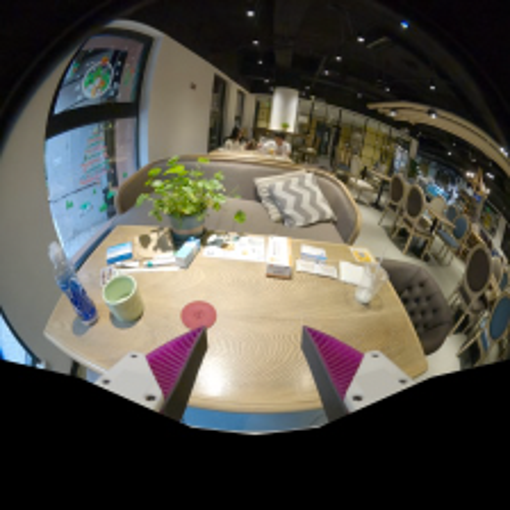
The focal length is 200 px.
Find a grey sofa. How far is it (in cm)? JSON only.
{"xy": [235, 181], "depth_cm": 160.1}
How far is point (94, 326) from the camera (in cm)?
36.1
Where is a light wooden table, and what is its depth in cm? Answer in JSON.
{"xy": [262, 308], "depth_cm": 50.7}
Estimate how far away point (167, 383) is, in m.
0.072
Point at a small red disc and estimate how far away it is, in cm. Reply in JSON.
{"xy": [199, 313], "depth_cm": 47.0}
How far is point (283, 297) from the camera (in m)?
0.546
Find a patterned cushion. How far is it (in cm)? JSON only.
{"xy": [297, 196], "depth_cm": 136.9}
